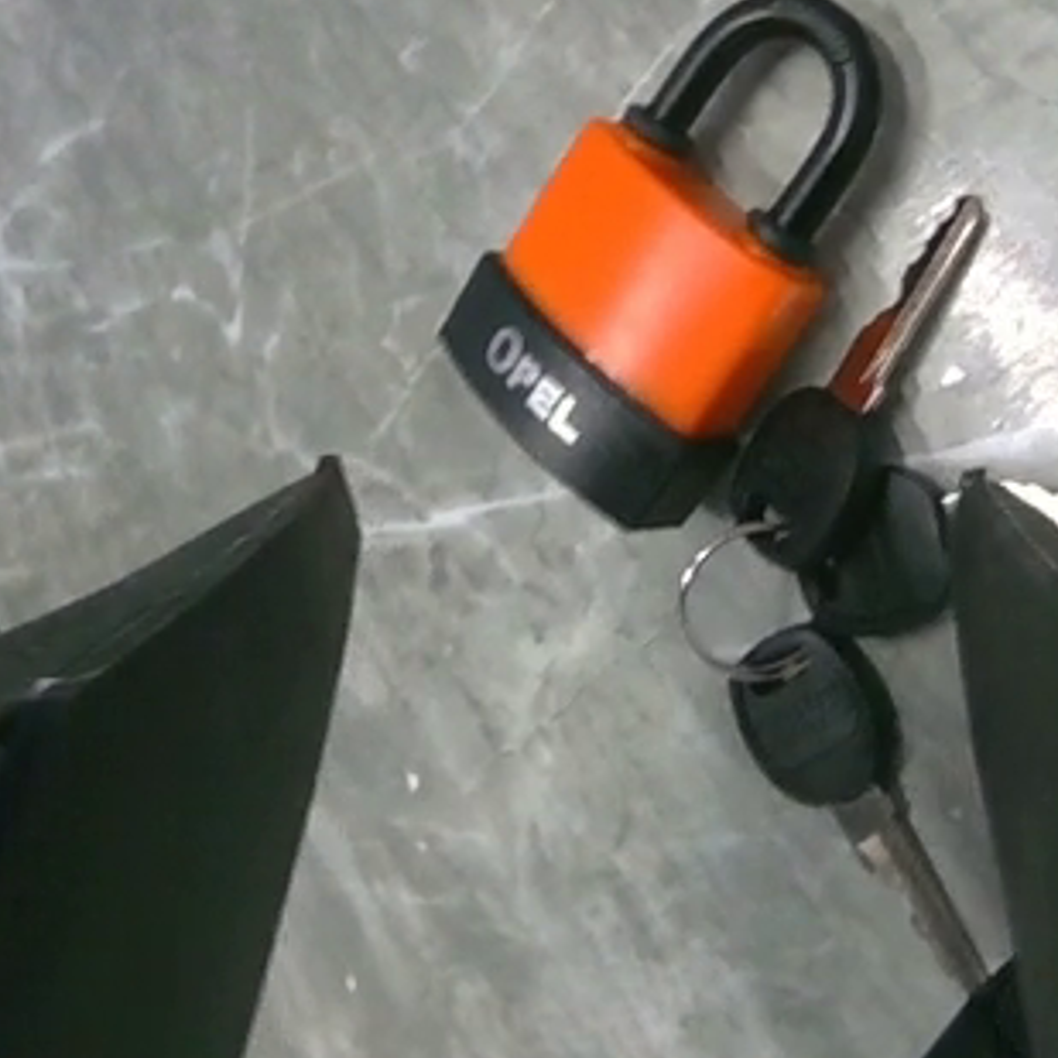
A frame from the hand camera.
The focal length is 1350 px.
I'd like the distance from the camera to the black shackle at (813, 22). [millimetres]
178mm.
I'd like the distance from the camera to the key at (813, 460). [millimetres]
179mm.
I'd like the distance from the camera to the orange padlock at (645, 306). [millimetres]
178mm.
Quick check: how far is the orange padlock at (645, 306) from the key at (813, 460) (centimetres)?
3.0cm.
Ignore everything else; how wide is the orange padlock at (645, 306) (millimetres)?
41mm.
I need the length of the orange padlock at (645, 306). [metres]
0.072m.
